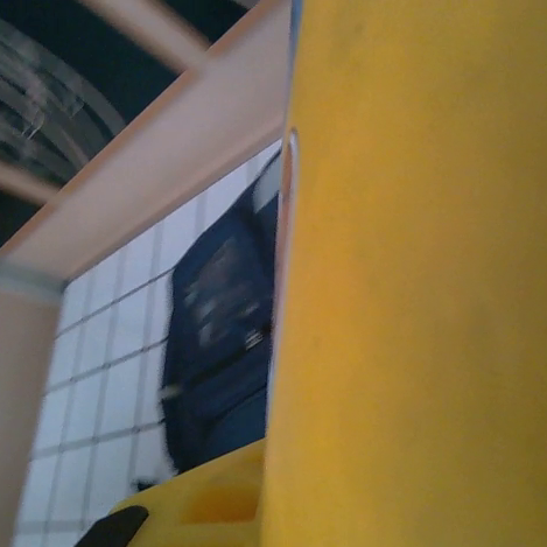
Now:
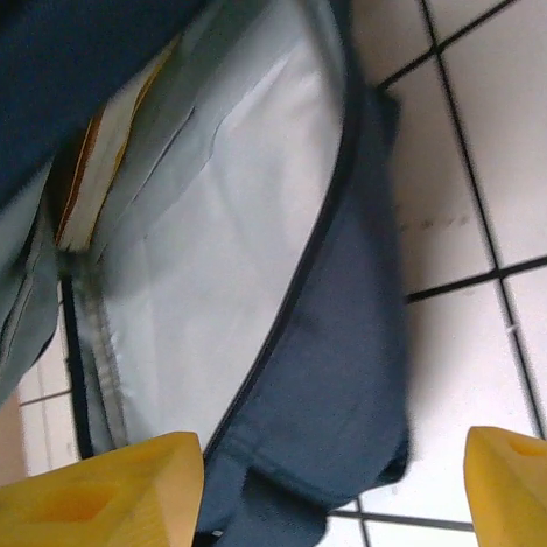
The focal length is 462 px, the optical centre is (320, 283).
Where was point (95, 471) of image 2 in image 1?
on the gripper
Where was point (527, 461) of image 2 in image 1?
on the gripper
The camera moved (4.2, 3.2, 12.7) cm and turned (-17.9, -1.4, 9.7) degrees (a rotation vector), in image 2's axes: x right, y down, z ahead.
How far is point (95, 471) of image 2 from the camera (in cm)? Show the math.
Match in image 1: it moves with the camera, so can't triangulate
Depth by eye ≈ 7.3 cm
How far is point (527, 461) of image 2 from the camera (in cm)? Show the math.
Match in image 1: it moves with the camera, so can't triangulate
Depth by eye ≈ 7.4 cm
